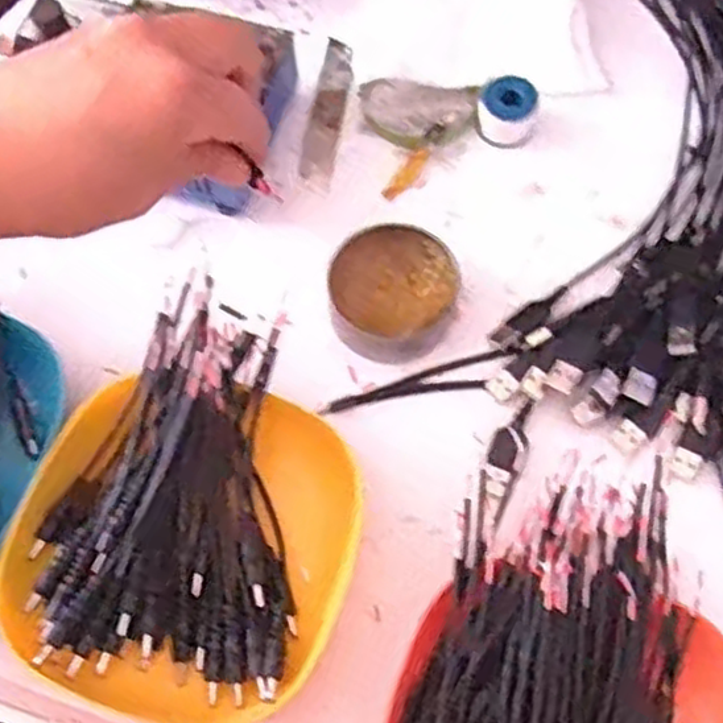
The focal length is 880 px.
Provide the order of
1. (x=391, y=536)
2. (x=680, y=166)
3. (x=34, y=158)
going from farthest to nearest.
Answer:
1. (x=680, y=166)
2. (x=391, y=536)
3. (x=34, y=158)

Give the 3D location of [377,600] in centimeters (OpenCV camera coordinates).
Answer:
(0.7, 10.5, 38.6)

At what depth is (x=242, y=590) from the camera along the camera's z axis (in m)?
0.37

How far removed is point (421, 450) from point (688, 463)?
12.1 cm

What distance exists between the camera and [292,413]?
1.352ft

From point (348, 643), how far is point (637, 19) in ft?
1.22

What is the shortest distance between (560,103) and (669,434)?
195mm

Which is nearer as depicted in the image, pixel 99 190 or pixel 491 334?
pixel 99 190

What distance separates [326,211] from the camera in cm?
46.6

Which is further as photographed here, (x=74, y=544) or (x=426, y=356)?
(x=426, y=356)

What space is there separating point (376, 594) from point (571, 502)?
9.5cm

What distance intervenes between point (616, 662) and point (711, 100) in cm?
30.3

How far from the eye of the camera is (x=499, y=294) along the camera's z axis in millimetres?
441

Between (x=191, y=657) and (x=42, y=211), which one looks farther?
(x=191, y=657)

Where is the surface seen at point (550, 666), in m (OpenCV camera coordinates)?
(0.072, 0.116, 0.335)

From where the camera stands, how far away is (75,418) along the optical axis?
0.38 m

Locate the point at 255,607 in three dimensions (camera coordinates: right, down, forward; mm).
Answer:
(-44, 102, 365)

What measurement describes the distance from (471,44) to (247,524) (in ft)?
0.98

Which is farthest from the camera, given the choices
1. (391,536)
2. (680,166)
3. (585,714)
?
(680,166)

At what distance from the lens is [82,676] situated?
1.151 feet

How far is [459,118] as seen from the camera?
479 millimetres

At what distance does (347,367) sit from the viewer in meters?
0.43

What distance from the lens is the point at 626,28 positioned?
49.1 centimetres
